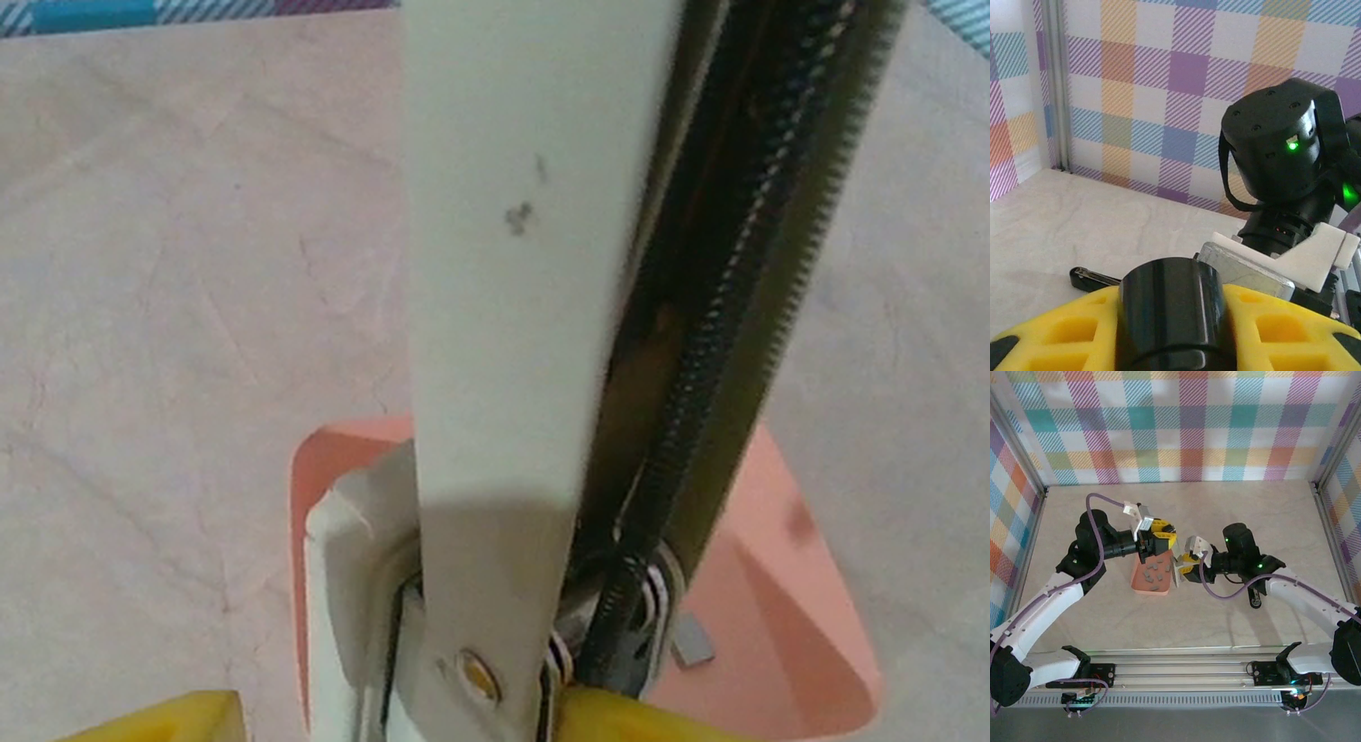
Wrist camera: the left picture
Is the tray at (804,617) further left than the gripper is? No.
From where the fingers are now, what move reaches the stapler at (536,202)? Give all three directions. Right: 0.008 meters, up: 0.060 meters and back: 0.017 meters.
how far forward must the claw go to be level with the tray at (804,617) About 0.178 meters.
